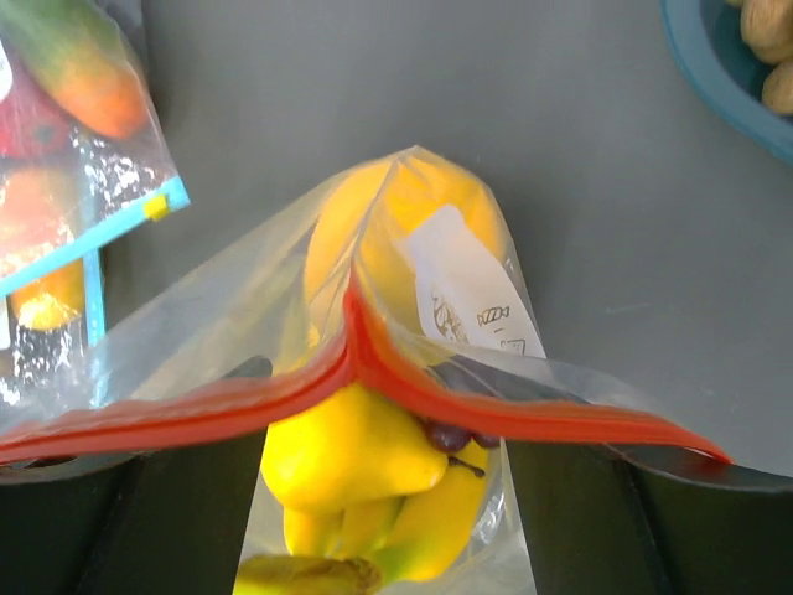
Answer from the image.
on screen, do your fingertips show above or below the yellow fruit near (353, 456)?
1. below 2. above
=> 2. above
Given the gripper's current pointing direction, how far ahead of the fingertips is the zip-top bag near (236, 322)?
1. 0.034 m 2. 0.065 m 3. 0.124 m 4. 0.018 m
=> 3. 0.124 m
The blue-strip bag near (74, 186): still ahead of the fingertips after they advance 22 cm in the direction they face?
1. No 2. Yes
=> 1. No
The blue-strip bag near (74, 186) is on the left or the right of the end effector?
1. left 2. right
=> 1. left
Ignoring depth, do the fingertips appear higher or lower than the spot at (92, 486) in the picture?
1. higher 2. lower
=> 1. higher
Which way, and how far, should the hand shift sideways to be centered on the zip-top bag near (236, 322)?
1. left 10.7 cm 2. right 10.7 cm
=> 1. left 10.7 cm
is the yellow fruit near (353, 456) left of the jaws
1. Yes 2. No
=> 1. Yes
